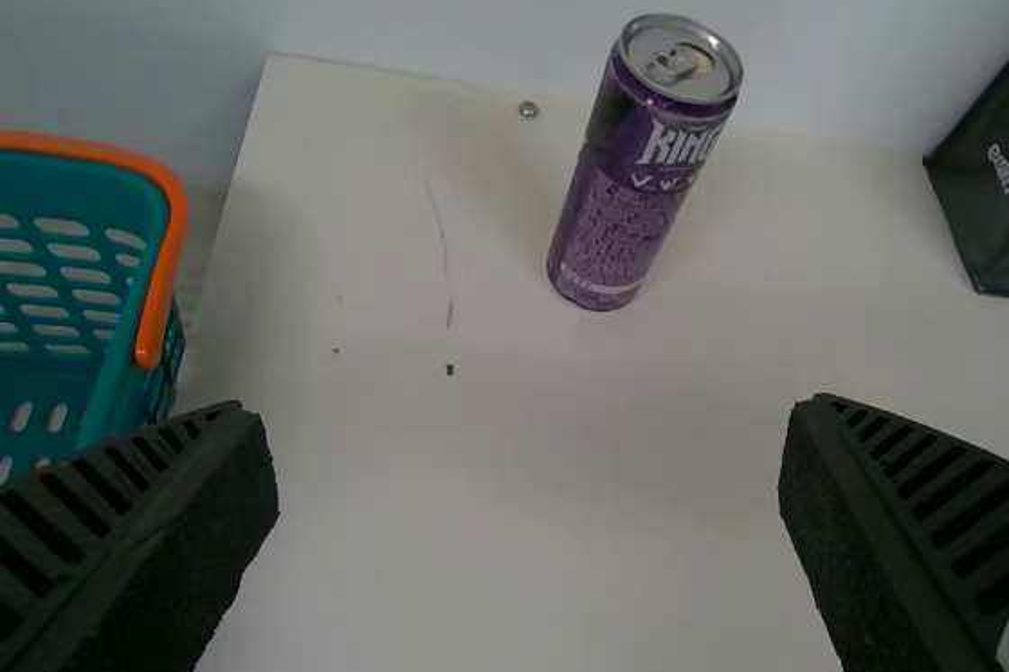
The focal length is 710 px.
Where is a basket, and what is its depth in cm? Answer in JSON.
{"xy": [94, 213], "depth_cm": 34.8}
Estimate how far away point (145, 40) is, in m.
0.43
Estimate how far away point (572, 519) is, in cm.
33.8
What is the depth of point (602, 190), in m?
0.32
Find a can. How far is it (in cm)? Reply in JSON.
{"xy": [667, 98], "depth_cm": 27.8}
